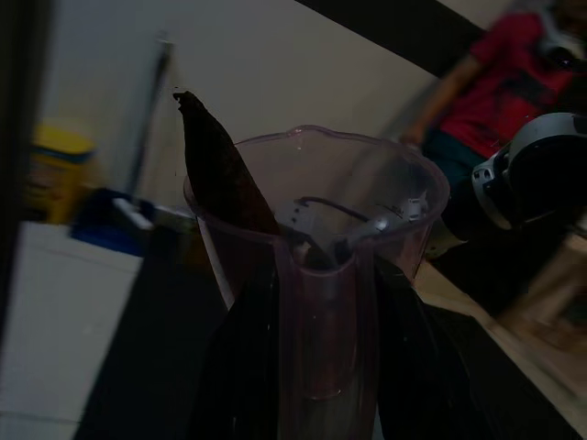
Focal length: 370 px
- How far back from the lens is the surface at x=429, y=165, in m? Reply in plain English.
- The surface at x=429, y=165 appears at a camera distance of 0.16 metres.
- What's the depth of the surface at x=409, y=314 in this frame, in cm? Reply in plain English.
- The distance between the lens and the surface at x=409, y=314 is 7 centimetres.
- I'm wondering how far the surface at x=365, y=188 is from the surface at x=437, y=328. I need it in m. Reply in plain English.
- distance from the surface at x=437, y=328 to the surface at x=365, y=188 is roughly 0.12 metres
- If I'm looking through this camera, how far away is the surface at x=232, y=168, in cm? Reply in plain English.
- The camera sees the surface at x=232, y=168 at a depth of 13 centimetres.
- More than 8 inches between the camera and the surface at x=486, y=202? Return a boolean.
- True
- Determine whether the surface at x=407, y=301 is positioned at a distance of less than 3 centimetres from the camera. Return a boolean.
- False
